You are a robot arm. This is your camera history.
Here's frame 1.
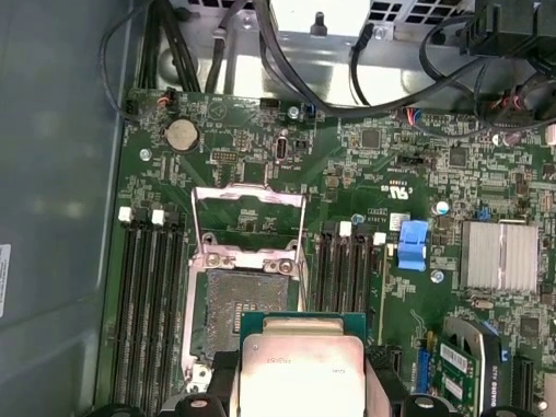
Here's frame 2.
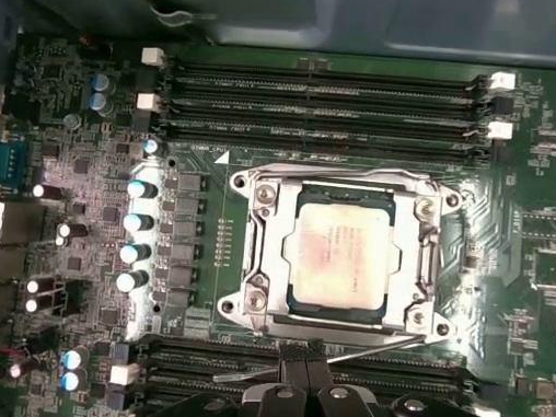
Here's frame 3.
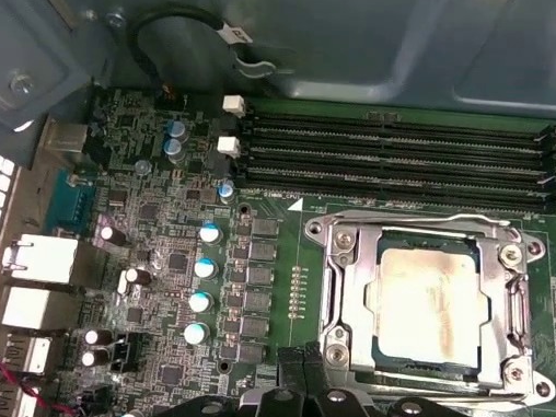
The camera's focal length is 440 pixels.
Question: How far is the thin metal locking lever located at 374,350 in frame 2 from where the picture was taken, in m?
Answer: 0.189 m from the camera.

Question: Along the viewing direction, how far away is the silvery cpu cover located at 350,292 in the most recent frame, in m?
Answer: Maybe 0.178 m.

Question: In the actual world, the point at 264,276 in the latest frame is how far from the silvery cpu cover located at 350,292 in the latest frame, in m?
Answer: 0.036 m

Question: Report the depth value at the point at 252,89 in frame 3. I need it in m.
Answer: Roughly 0.205 m.

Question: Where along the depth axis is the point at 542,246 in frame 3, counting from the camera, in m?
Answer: Looks like 0.185 m.

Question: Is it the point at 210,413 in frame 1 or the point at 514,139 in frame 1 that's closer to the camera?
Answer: The point at 210,413 in frame 1, by the look of it.

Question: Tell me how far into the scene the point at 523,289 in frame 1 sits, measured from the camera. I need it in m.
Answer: About 0.270 m from the camera.

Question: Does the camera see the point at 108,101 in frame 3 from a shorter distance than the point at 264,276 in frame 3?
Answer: no

